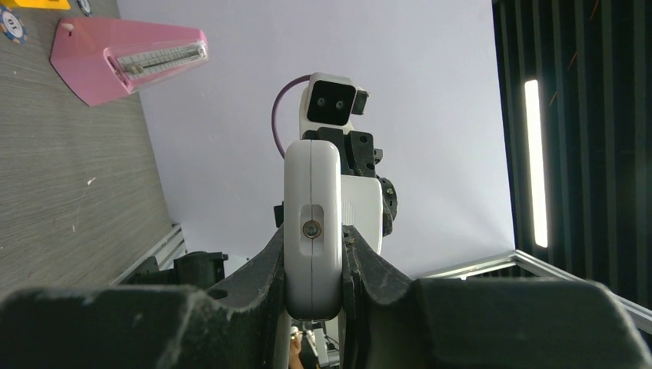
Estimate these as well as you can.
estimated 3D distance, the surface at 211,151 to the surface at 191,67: 31.4 centimetres
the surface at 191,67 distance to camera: 53.5 centimetres
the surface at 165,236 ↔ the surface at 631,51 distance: 226.4 centimetres
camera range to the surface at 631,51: 166.6 centimetres
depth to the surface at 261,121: 83.4 centimetres
